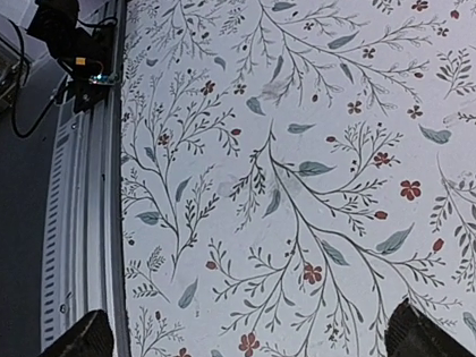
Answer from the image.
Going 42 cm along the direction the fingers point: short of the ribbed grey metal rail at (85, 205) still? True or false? false
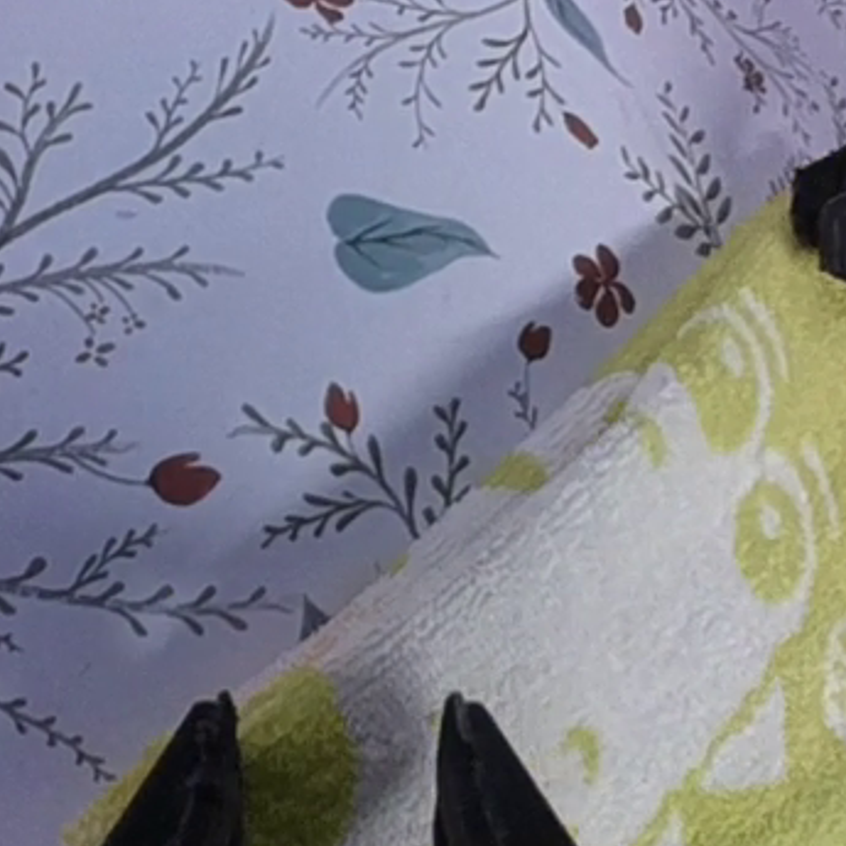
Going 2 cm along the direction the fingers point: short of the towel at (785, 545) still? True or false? true
